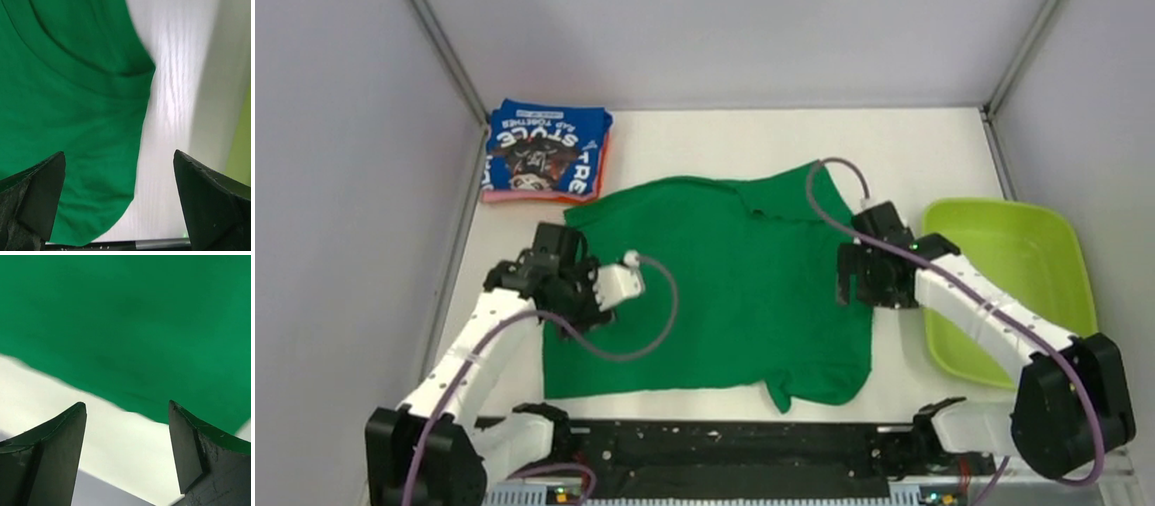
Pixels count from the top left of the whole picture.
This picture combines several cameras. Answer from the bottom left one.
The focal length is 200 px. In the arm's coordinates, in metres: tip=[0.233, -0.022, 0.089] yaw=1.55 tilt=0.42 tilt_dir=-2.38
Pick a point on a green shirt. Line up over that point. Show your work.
Green shirt: at (153, 323)
Spot straight below the gripper: (148, 362)
Gap right in the image: about 0.003 m
Gap up in the image: about 0.040 m
Image right, in the arm's axes = (cos(yaw), sin(yaw)) = (cos(1.55), sin(1.55)) = (0.021, 1.000)
Image up, in the arm's axes = (-sin(yaw), cos(yaw)) = (-1.000, 0.021)
Move = gap right * image right + gap up * image up = 0.003 * (0.021, 1.000) + 0.040 * (-1.000, 0.021) = (-0.040, 0.004) m
Target = tip + move = (0.233, -0.022) + (-0.040, 0.004) = (0.193, -0.018) m
Distance to move = sqrt((-0.040)^2 + 0.004^2) = 0.040 m
Lined up before the move (within 0.02 m)? 0.040 >= 0.02, so no
